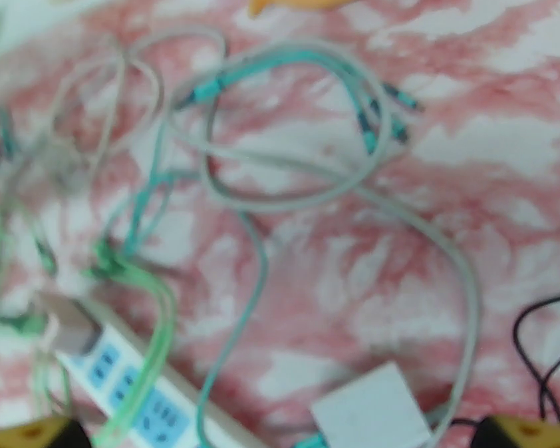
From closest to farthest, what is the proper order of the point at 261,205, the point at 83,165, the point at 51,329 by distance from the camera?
the point at 51,329 < the point at 261,205 < the point at 83,165

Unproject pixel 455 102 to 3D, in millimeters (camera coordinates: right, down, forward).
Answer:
(122, -86, 284)

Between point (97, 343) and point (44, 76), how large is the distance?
359mm

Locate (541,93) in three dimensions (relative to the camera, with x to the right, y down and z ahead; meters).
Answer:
(0.187, -0.095, 0.265)

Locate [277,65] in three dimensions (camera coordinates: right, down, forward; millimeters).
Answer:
(-2, -127, 341)

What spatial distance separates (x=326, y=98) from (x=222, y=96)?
87 mm

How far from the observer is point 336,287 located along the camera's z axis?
26.8cm

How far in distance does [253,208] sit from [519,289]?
0.17 meters

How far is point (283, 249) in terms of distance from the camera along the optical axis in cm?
28.7

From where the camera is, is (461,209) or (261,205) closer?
(461,209)

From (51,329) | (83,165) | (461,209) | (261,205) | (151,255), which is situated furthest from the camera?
(83,165)

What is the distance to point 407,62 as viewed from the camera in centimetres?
30.6

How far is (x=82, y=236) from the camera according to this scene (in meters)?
0.35

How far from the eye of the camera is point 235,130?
1.090ft

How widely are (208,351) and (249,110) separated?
0.588ft

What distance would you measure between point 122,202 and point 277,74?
0.528 ft

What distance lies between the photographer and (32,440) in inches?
2.82

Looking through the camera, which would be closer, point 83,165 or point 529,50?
point 529,50

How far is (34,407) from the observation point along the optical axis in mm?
308

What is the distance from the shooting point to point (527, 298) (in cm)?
22.8

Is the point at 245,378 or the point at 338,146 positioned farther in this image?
the point at 338,146

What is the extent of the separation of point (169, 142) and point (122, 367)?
0.591 feet

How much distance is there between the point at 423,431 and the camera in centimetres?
19.8
